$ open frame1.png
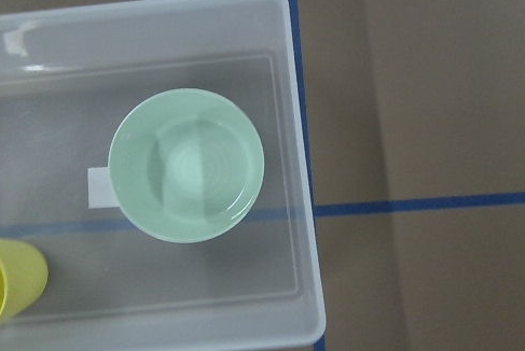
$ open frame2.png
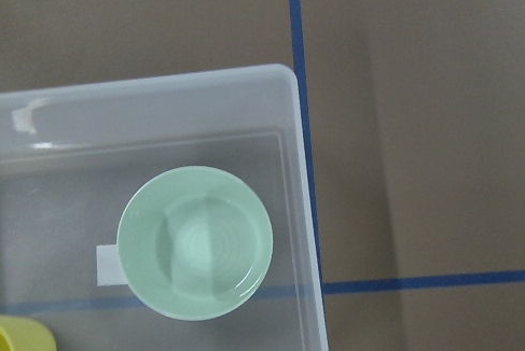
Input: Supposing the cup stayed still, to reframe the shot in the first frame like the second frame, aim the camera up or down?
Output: Up
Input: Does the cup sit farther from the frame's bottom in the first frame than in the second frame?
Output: Yes
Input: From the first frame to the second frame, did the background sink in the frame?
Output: Yes
